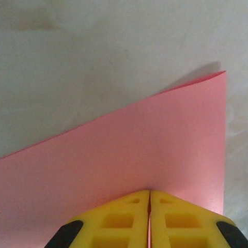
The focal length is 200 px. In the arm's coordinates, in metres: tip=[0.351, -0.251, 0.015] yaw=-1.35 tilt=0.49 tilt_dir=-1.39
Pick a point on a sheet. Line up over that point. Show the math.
Sheet: at (141, 144)
Spot straight below the gripper: (148, 198)
Error right in the image: about -0.004 m
Error up in the image: about 0.032 m
Image right, in the arm's axes = (cos(yaw), sin(yaw)) = (cos(-1.35), sin(-1.35)) = (0.219, -0.976)
Image up, in the arm's axes = (-sin(yaw), cos(yaw)) = (0.976, 0.219)
Move = error right * image right + error up * image up = -0.004 * (0.219, -0.976) + 0.032 * (0.976, 0.219) = (0.030, 0.011) m
New position = tip + move = (0.351, -0.251) + (0.030, 0.011) = (0.381, -0.240) m
Length of the move = sqrt(0.030^2 + 0.011^2) = 0.032 m
Lined up before the move (within 0.02 m)? 0.032 >= 0.02, so no
